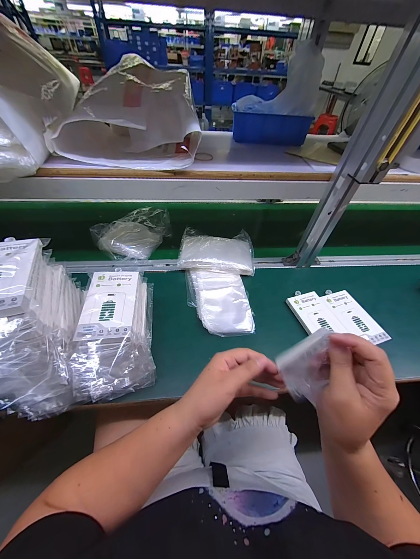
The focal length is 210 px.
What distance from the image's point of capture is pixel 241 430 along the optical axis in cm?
43.3

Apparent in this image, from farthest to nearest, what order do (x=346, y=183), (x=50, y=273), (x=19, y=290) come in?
(x=346, y=183), (x=50, y=273), (x=19, y=290)

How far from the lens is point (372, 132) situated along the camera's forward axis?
1.085 ft

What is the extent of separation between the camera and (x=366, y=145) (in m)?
0.341

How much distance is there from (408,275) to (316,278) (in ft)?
0.846

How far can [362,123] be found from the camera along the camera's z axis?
348mm

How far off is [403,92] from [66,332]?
572mm

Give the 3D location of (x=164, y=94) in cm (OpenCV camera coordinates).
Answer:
(-8.2, -33.6, 37.4)

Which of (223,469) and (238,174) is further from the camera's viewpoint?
(238,174)

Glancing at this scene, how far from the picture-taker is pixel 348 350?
0.222 metres

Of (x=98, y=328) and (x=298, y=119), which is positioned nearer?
(x=98, y=328)

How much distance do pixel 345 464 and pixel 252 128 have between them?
2.110 ft

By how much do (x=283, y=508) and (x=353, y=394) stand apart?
0.143 m

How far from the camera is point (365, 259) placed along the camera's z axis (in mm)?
620

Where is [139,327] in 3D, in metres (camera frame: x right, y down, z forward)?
(-0.115, 0.078, 0.338)

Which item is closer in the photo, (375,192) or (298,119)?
(298,119)

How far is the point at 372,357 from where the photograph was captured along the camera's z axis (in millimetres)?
200

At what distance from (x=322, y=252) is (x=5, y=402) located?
102.3cm

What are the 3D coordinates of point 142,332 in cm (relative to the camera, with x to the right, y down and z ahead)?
(-11.2, 8.7, 34.2)

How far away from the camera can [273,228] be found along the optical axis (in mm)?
797

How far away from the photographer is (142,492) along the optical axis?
224 millimetres

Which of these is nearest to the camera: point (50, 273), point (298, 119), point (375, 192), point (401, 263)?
point (50, 273)

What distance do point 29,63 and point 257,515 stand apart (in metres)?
0.796
